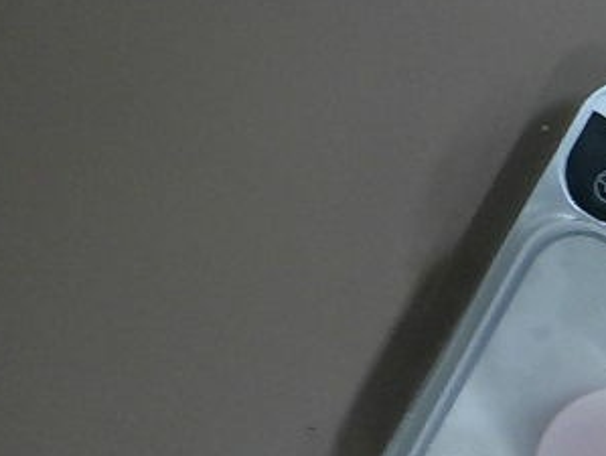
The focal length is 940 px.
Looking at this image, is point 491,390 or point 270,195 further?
point 270,195

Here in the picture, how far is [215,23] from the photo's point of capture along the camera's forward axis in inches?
13.26

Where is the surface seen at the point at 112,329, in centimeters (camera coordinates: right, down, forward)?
(-6.9, 3.6, 34.7)

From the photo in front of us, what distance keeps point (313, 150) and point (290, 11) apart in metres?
0.052

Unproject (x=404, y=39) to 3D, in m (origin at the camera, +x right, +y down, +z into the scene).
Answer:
(0.037, -0.070, 0.343)

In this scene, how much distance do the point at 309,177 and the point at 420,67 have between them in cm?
5.8

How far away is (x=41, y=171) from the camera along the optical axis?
0.338m

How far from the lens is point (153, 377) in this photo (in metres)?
0.350

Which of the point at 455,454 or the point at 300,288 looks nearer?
the point at 455,454

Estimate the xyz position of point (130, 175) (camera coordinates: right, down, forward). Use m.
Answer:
(-0.062, -0.019, 0.341)

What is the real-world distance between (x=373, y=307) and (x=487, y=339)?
1.93 inches

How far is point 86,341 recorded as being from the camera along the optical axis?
346mm

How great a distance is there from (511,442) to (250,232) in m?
0.117

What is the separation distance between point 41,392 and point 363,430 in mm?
118

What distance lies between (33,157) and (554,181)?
0.185 metres

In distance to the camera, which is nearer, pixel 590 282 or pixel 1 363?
pixel 590 282

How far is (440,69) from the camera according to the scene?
1.132ft

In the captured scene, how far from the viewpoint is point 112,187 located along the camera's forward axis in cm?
34.1

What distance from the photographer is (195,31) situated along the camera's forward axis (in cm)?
33.7

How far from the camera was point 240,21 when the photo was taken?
1.107 ft

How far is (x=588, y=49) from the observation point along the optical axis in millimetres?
348
